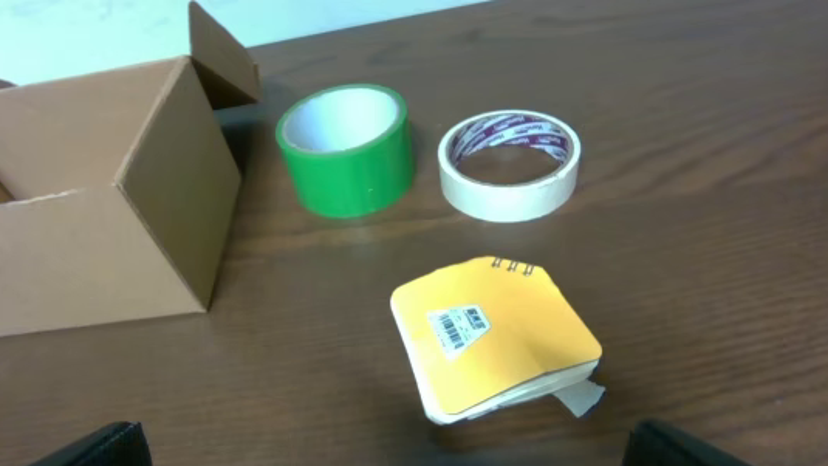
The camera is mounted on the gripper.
Turned a quarter turn counterclockwise, would the green roll at (344, 133) sit above the tape roll at (519, 202) in the picture? no
Hit the box at (65, 177) sideways toward the farthest side edge of the frame. Which way is that, left or right? right
Which edge should a side-to-side scan start from, right or left, if the tape roll at (519, 202) is meant to come after the green roll at (344, 133)? left
